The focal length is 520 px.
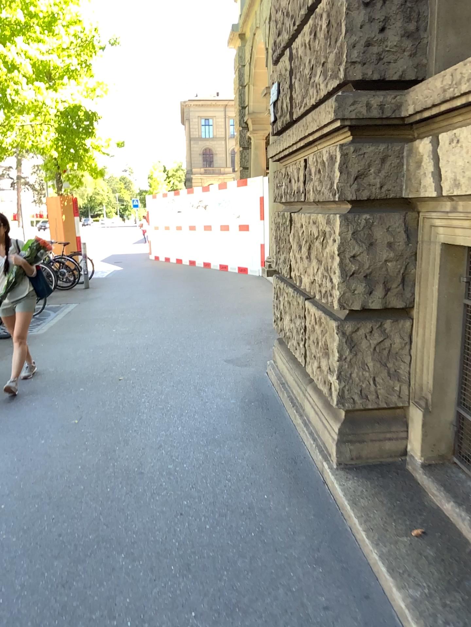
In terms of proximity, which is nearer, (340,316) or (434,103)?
(434,103)

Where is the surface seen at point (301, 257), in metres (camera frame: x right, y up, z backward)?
(0.39, 0.33, -3.16)

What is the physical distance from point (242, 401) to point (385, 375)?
1488 millimetres

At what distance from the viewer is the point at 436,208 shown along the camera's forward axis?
218 cm

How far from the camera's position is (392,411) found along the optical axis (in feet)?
8.75

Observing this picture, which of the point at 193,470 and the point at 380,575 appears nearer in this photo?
the point at 380,575

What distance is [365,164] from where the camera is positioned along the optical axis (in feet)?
7.77

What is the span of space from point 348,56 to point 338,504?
198cm

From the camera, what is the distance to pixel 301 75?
2912 millimetres

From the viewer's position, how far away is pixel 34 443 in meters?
3.33

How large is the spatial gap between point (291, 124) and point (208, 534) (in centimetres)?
232

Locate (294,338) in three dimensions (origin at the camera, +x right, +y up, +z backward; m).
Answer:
(0.39, -0.18, -3.56)

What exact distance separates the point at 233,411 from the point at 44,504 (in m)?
1.44

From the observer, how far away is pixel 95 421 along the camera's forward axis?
3.62m

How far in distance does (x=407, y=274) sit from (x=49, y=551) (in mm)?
2018

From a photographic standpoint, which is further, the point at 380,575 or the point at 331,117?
the point at 331,117

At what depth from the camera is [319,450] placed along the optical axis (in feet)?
9.46

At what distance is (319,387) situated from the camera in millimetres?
2857

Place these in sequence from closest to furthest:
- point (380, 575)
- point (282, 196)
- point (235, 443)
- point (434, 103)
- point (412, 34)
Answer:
point (380, 575) < point (434, 103) < point (412, 34) < point (235, 443) < point (282, 196)

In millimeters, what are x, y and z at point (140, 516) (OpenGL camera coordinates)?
(-453, -964, -2453)

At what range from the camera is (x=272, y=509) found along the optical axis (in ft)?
8.04

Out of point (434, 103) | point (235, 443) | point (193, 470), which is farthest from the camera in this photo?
point (235, 443)

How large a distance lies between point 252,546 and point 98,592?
63 centimetres
